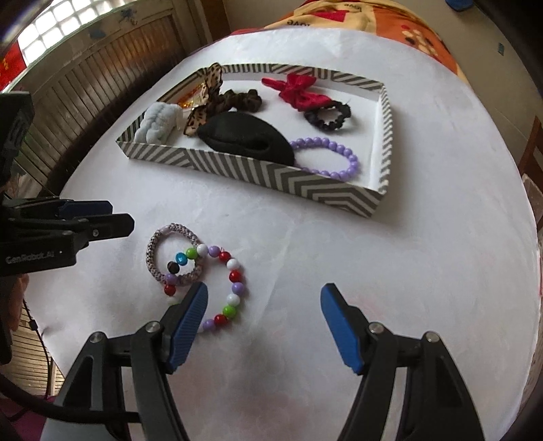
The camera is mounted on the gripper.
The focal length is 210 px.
**Question:** What's the depth to pixel 288,80? (Unit: centimetres) Leave out the unit.
**Answer:** 24.1

**Question:** At what distance from the camera does pixel 215,184 appear? (Unit: centimetres) Leave out the unit.
**Answer:** 19.7

**Question:** Which of pixel 130,295 and pixel 283,84 is at the front, depth-wise?
**Answer:** pixel 130,295

**Question:** Give the depth of pixel 305,325 relative to the camera. (Unit: centimetres) Leave out the unit.
**Answer:** 13.3

**Question:** the camera and pixel 191,367 more than 26 cm apart?
**Answer:** Nope

**Question:** How much distance lies between pixel 191,367 and pixel 288,80, point to point? (Unit: centimetres) Leave out the unit.
**Answer:** 35.4

